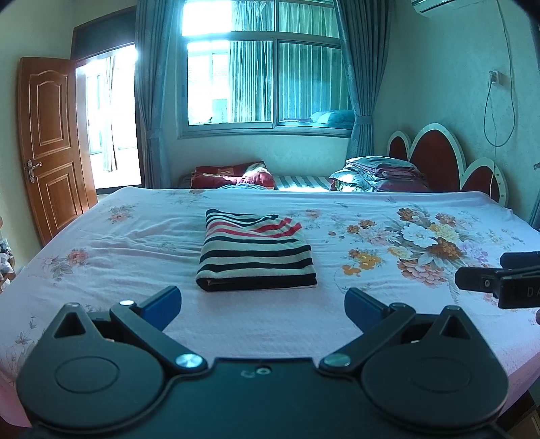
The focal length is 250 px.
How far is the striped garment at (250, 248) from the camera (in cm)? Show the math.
Physical span ≈ 22.0 cm
Endpoints: (201, 250), (310, 246)
Span in pixels = √((310 − 201)² + (250 − 246)²) = 109 px
Distance from the camera = focal length × physical span ÷ span in pixels = 250 × 22.0 ÷ 109 = 50.5 cm
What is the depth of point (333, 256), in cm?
56.5
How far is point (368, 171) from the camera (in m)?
1.543
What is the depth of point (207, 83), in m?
2.045
